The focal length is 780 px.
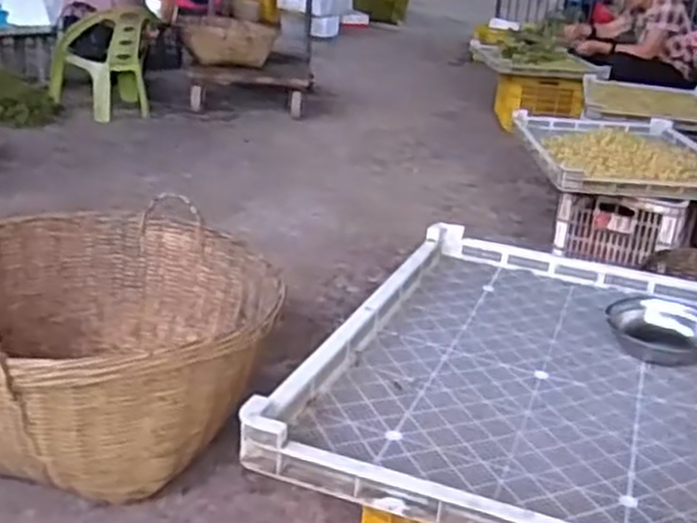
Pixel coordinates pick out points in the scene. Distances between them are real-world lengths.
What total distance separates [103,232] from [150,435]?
543 millimetres

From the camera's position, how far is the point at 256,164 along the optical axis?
2848 mm

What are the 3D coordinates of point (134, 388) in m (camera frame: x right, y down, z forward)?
(-0.293, 0.175, 1.099)

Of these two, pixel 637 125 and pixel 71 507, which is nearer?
pixel 71 507

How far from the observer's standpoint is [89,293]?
1.560 metres

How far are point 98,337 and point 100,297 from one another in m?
0.082

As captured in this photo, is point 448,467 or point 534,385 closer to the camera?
point 448,467

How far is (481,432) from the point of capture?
3.182 feet

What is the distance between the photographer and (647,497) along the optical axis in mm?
856

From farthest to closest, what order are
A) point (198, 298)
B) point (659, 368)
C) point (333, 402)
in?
point (198, 298) > point (659, 368) > point (333, 402)

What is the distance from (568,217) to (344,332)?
1.146m

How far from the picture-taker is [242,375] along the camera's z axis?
4.019 ft

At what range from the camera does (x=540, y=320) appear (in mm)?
1267

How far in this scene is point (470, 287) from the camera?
1363 mm

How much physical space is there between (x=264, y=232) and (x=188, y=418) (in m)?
1.169

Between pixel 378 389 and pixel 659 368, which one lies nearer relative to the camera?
pixel 378 389

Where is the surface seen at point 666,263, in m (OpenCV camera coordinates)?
(0.767, 0.003, 1.813)

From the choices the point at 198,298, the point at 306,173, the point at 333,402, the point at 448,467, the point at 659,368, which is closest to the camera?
the point at 448,467

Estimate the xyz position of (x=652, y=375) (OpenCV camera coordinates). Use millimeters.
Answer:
(454, 170, 1124)

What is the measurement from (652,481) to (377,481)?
33.2 centimetres

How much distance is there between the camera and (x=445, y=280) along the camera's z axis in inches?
54.26

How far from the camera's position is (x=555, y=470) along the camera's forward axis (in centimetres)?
90.5

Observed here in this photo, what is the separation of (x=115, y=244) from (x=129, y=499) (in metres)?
0.540
